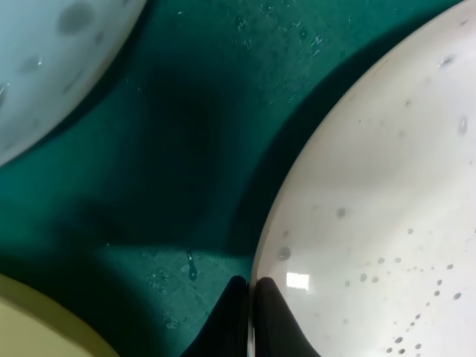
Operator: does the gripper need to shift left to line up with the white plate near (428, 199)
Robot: No
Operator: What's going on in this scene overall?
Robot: A close-up view shows parts of three round, pale objects resting on a dark green surface, with water droplets scattered around. Dark gripper tips at the bottom are positioned at the edge of the large white one on the right.
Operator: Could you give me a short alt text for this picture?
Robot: A dark gripper reaches the rim of a round, pale dish with droplets on it, on a wet green surface.
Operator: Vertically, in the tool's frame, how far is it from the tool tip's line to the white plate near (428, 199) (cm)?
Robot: up: 2
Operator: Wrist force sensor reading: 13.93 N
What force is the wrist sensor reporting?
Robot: 13.93 N
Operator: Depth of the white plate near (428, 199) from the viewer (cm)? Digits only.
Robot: 11
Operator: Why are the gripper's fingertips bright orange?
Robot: They aren't orange; they're black.
